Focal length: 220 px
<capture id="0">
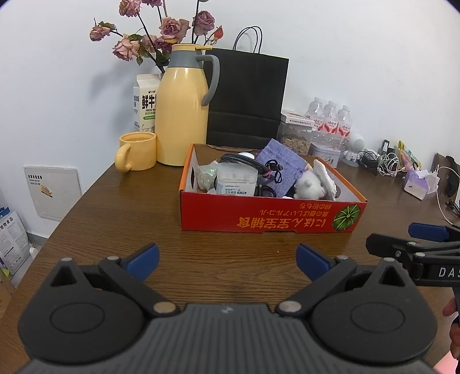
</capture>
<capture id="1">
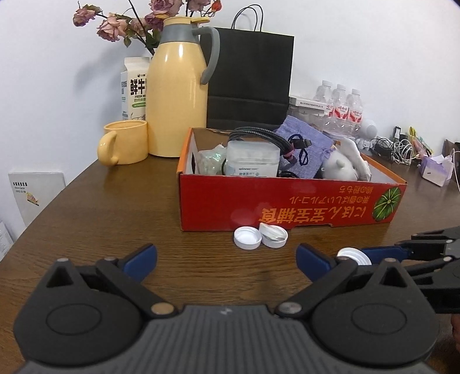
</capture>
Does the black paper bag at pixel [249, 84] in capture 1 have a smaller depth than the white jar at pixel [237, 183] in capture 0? no
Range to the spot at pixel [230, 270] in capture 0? 10.7 in
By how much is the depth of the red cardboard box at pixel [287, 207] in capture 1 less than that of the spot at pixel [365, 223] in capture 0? 6.5 in
